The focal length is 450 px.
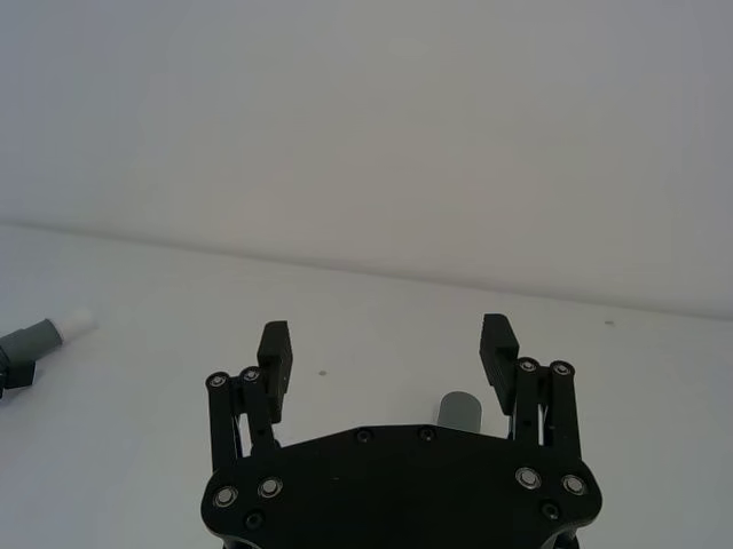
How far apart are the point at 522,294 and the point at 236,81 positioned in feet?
1.152

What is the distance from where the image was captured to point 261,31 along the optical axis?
0.387 meters

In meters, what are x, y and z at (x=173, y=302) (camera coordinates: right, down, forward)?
(-0.187, 0.027, 0.429)

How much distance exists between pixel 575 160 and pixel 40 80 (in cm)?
53.0

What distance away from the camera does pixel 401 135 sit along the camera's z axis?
16.09 inches

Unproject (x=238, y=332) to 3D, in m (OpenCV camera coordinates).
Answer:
(-0.116, 0.052, 0.404)

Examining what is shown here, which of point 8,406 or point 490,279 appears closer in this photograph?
point 8,406

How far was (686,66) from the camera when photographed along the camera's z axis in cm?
33.2

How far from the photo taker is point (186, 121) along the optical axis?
1.484 ft

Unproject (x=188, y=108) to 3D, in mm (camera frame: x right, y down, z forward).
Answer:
(-179, -165, 443)

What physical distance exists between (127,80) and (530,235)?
0.424 meters

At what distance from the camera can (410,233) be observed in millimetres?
462

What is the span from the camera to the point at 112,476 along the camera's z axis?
0.904 feet

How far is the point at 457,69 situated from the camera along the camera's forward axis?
1.205 feet

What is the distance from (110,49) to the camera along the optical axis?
42.6cm

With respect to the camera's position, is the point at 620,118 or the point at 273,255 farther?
the point at 273,255

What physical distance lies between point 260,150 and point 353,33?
14.5cm

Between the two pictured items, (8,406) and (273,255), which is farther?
(273,255)

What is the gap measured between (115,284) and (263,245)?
155 mm

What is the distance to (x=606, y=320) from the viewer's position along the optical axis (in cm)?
43.3

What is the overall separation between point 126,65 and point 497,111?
0.354 meters
